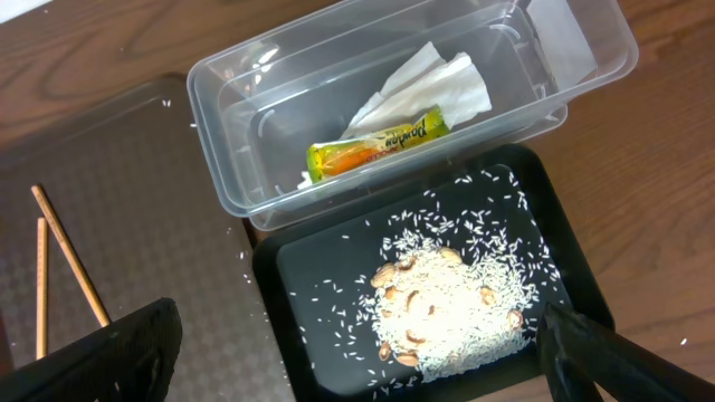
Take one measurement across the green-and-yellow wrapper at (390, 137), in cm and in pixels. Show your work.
Real size ≈ 13.2 cm
Endpoints: (307, 165), (443, 120)
Apparent size = sqrt((443 - 307)^2 + (165 - 120)^2) = 143 px
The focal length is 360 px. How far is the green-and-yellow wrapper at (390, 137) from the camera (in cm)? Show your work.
Distance from the camera = focal length * real size / apparent size = 360 * 13.2 / 143 = 33.2 cm
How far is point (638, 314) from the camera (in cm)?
32.1
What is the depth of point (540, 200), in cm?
33.7
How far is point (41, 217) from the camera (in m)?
0.395
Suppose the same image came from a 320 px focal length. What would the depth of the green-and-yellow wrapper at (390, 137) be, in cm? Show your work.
Distance from the camera = focal length * real size / apparent size = 320 * 13.2 / 143 = 29.5 cm
